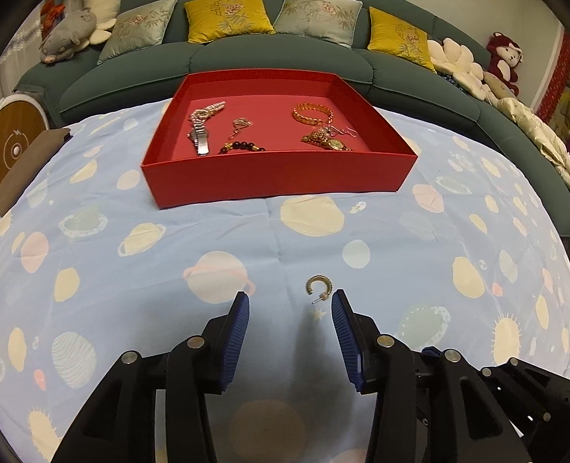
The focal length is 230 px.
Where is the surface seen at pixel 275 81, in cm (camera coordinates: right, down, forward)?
(-1.7, -24.1, 31.6)

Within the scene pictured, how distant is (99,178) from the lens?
0.660 ft

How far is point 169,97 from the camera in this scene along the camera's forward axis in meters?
0.72

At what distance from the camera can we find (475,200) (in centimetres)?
24.7

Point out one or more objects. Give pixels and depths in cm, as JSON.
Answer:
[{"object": "planet-print cloth", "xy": [140, 274], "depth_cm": 14.8}, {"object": "red tray", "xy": [279, 174], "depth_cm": 18.2}]

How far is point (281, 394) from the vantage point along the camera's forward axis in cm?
11.4

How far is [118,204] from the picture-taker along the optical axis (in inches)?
7.24

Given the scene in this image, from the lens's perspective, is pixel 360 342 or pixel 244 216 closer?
pixel 360 342

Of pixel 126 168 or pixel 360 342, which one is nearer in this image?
pixel 360 342

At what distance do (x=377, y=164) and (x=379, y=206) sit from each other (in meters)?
0.04

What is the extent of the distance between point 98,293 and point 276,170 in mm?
173

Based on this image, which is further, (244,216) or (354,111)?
(354,111)

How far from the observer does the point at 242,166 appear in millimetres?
168

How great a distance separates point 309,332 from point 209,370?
85 millimetres

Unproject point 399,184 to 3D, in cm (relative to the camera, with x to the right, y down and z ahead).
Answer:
(11.8, -5.0, 21.7)

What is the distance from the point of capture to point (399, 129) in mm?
324

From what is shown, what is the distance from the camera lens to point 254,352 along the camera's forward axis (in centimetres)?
12.8

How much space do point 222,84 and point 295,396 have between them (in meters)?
0.39
